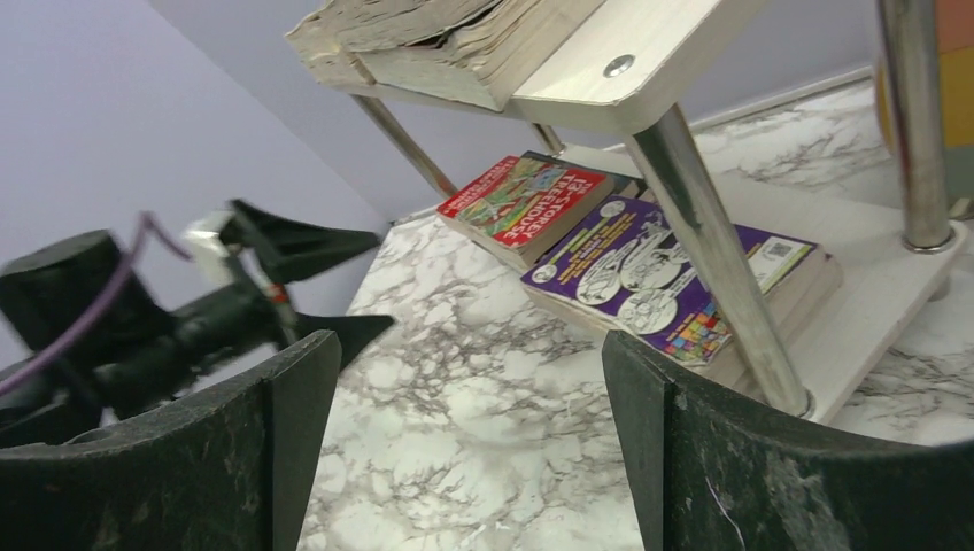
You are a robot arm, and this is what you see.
With the gripper as reference, the metal tube at (664, 152) sits to the right.
The approach-axis offset between the TCP and the metal tube at (664, 152) is 8 centimetres.
The gap from the gripper tips to the purple book at (617, 270) is around 28 centimetres.
